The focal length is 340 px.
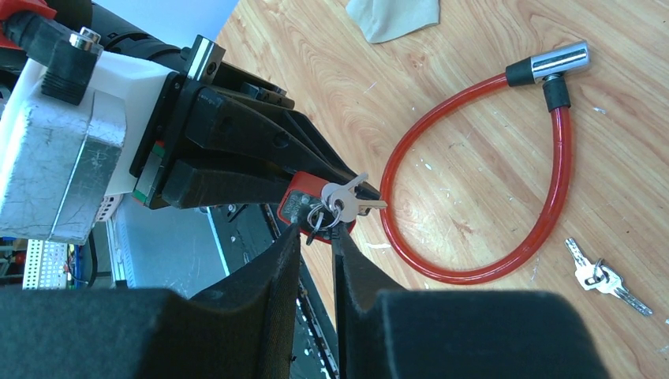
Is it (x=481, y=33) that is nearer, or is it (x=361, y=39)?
(x=481, y=33)

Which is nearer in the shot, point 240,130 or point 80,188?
point 80,188

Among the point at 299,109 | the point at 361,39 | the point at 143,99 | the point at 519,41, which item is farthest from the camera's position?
the point at 299,109

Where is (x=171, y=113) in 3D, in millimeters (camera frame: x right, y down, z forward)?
(-68, -31, 144)

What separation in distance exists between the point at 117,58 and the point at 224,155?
59 mm

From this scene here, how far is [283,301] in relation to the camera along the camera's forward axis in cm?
9.3

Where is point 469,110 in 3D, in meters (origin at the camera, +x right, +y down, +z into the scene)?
(0.141, -0.078, 0.344)

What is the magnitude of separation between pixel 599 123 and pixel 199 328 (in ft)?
1.109

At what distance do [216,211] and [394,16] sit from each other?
0.427 m

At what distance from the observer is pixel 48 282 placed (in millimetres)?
1203

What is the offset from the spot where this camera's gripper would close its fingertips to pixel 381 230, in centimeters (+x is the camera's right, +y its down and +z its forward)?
(6.4, 3.0, 24.5)

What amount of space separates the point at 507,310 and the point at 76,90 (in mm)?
111

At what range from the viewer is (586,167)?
27.7 centimetres

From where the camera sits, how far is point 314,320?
1.499 ft

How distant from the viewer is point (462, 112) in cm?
34.9

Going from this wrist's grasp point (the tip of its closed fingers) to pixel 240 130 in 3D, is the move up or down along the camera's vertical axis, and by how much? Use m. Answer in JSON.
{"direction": "up", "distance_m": 0.045}

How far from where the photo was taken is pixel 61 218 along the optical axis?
9.7 centimetres

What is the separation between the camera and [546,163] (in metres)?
0.296

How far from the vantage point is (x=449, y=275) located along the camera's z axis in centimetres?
33.1

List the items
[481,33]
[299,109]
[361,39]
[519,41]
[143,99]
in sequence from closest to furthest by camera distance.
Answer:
[143,99] → [519,41] → [481,33] → [361,39] → [299,109]

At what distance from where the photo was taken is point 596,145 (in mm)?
275

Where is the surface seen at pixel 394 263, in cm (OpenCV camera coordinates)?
(7.0, 8.5, 37.9)

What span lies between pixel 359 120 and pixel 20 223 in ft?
1.232

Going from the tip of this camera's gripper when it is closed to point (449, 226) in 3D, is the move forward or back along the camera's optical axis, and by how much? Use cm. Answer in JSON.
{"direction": "forward", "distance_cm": 19.5}

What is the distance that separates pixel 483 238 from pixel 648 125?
0.151 m

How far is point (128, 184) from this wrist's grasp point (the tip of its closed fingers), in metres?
0.087

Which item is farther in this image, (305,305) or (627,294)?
(305,305)
